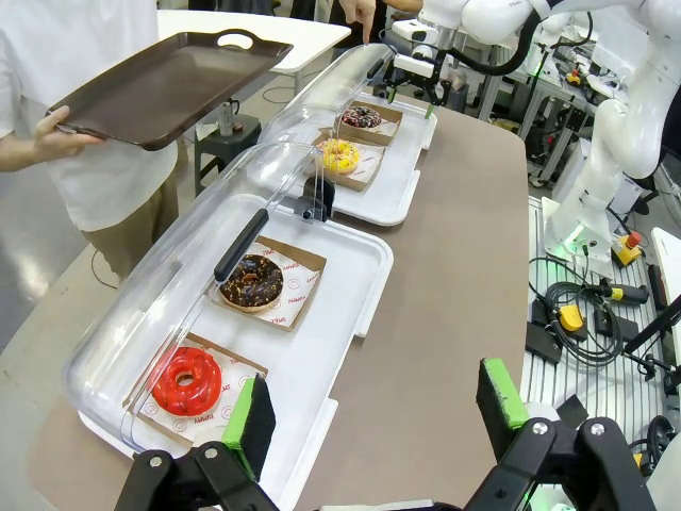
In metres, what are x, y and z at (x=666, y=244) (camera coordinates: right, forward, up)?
(1.029, 0.903, 0.053)

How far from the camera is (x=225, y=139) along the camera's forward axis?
1.519 metres

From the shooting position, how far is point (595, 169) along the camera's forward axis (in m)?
0.763

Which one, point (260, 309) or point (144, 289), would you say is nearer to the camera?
point (144, 289)

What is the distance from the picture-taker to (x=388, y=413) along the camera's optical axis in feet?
1.532

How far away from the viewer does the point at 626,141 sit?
0.627m

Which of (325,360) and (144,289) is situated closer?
(144,289)

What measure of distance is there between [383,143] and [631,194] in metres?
1.948

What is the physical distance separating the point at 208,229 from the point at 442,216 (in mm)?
464

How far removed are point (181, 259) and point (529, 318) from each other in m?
0.696

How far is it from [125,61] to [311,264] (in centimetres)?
49.5

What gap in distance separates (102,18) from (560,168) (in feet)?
8.514

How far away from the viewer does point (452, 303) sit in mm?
588

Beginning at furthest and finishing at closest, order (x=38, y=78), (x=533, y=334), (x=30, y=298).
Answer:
(x=30, y=298), (x=533, y=334), (x=38, y=78)

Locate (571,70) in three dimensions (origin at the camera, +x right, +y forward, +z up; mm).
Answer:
(1453, 1904, 1194)

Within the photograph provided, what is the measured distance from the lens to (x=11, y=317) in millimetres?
1283

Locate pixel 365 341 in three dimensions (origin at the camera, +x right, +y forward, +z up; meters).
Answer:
(0.035, 0.528, -0.111)

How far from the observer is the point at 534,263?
34.45 inches

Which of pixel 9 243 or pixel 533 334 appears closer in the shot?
pixel 533 334

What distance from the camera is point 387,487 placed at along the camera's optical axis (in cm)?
40.7

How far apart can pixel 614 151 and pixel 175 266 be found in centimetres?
86.9

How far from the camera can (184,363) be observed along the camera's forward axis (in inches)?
17.00

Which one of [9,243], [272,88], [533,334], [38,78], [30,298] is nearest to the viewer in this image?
[38,78]
